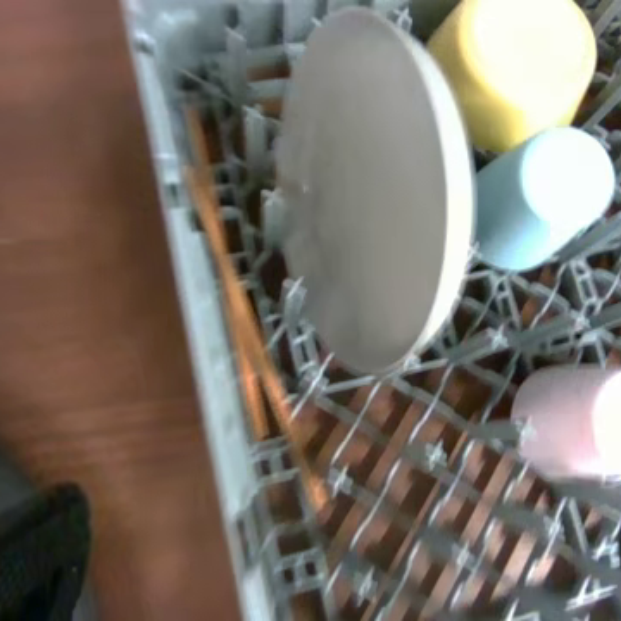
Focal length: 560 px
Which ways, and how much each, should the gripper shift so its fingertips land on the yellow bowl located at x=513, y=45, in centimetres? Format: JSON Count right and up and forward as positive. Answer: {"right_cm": 10.2, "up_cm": 7.6, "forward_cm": 32.9}
